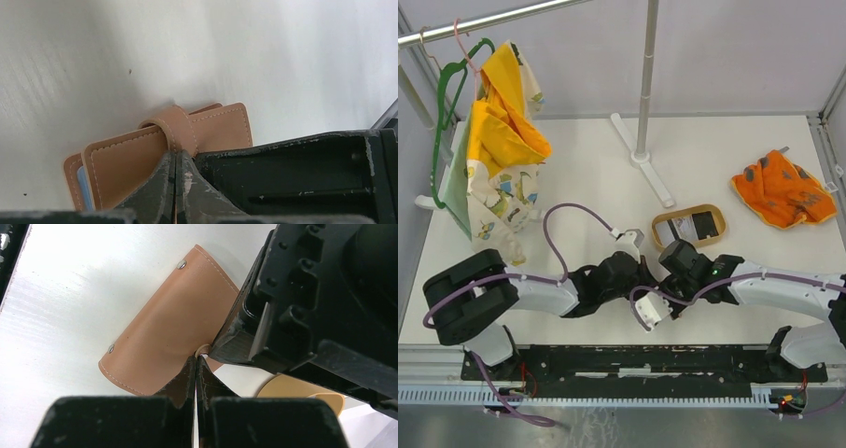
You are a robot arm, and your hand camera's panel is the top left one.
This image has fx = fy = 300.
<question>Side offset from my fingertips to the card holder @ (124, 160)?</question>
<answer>Left by 23 millimeters</answer>
